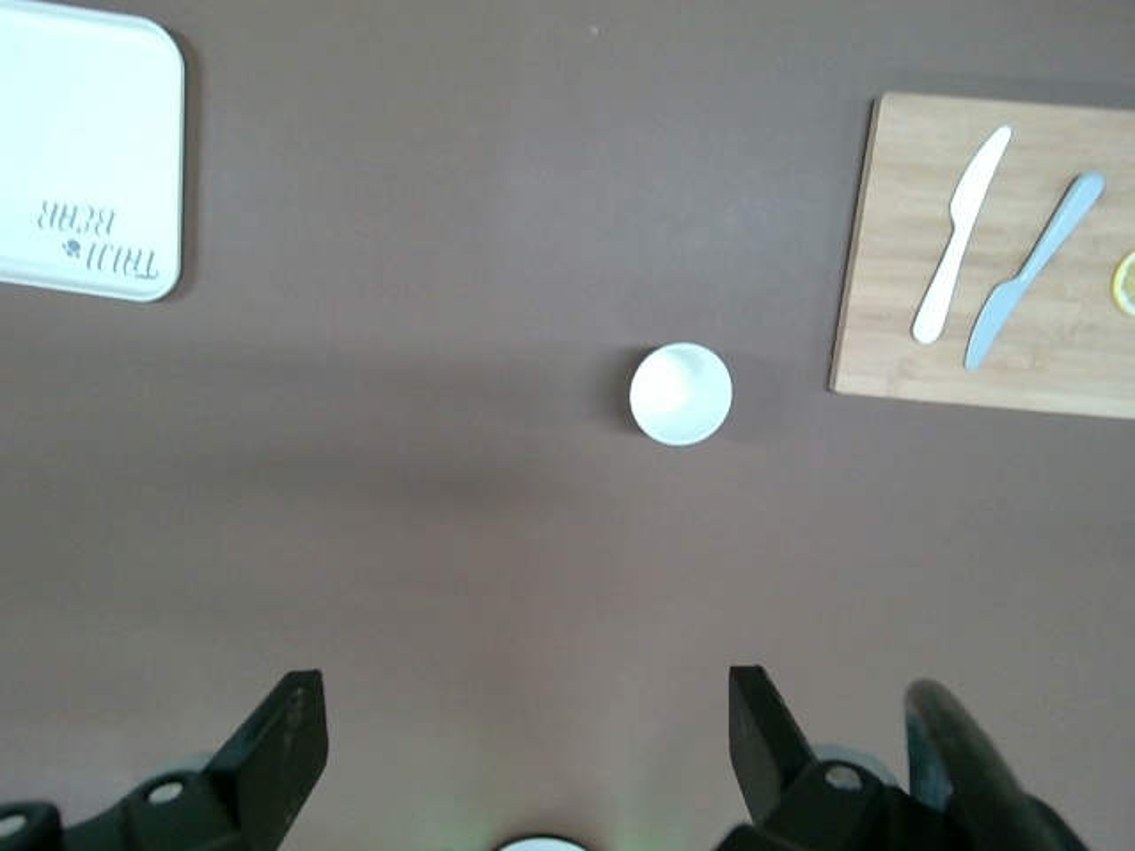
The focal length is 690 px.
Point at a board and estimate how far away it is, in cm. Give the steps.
Position in the image: (896, 213)
Opposite edges: (982, 404), (1007, 102)
Apparent size = √((1007 - 982)² + (404 - 102)²) = 303 px
True size ≈ 24.0 cm
Depth = focal length × true size / apparent size = 690 × 24.0 / 303 = 54.7 cm
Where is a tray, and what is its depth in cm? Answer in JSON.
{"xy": [89, 149], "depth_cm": 56.6}
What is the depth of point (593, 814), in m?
0.69
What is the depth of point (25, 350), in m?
0.60
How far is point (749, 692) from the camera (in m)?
0.14
